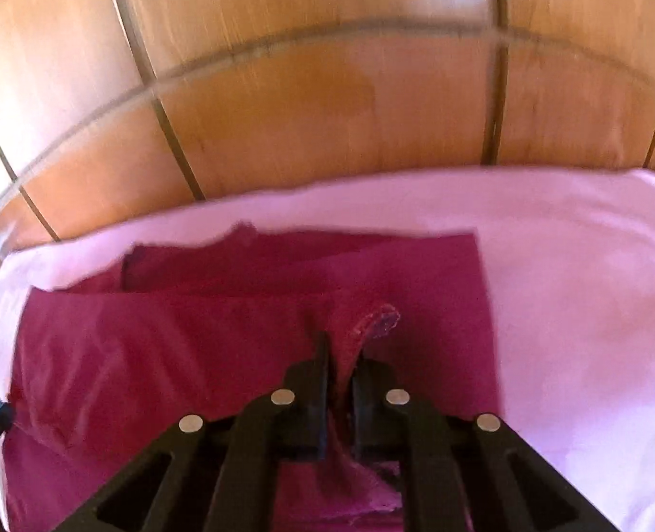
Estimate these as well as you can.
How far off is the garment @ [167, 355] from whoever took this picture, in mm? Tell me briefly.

From where the picture was taken, the garment @ [167, 355] is about 127 mm away.

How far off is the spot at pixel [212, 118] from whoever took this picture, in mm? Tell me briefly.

From where the picture was taken, the spot at pixel [212, 118] is about 289 mm away.

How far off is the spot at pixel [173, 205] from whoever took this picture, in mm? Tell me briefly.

From where the picture was taken, the spot at pixel [173, 205] is about 373 mm away.

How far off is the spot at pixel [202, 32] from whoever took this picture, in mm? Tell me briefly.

From where the picture was taken, the spot at pixel [202, 32] is about 212 mm away.

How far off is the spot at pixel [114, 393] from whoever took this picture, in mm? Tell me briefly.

From where the picture was taken, the spot at pixel [114, 393] is about 116 mm away.

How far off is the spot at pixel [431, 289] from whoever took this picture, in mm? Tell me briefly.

From where the picture was taken, the spot at pixel [431, 289] is about 132 mm away.

